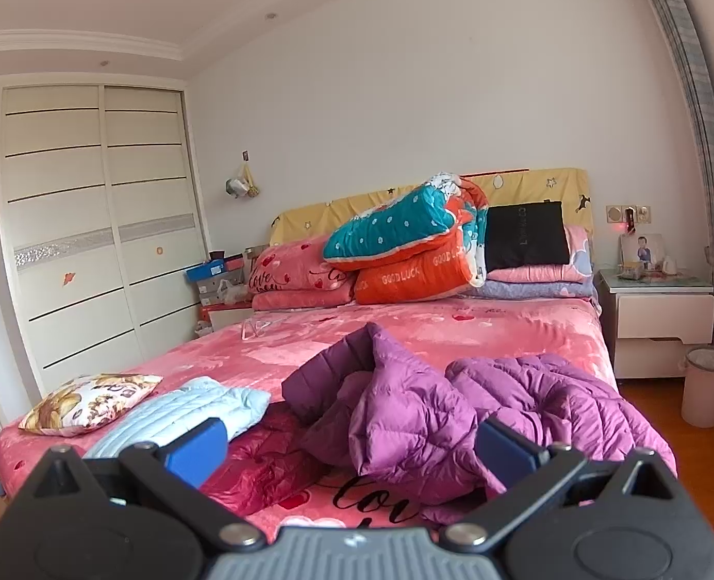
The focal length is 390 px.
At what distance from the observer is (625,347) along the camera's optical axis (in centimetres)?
127.2

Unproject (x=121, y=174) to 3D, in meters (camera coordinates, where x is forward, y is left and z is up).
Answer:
(2.145, 1.552, 0.818)

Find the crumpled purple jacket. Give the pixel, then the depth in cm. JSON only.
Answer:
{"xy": [408, 414], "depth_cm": 43.6}

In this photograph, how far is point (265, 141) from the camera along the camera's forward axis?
2.325 m

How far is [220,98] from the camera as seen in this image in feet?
7.937

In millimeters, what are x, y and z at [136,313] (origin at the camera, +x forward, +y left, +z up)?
(2198, 1418, -121)

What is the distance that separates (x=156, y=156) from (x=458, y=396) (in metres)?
2.716

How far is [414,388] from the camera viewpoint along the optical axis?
0.457 metres

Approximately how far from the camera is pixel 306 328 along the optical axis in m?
1.447

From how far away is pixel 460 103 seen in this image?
5.745ft

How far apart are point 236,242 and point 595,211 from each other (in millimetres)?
2212

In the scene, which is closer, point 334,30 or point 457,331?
point 457,331

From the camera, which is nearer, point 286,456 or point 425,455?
point 425,455

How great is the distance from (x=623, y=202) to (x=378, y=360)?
5.474 feet

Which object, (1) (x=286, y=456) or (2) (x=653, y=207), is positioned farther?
(2) (x=653, y=207)

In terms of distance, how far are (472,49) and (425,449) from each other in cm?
195.5

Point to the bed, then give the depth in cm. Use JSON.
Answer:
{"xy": [460, 326], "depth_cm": 118.8}

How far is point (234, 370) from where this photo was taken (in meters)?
1.073

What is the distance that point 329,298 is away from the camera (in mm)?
1709
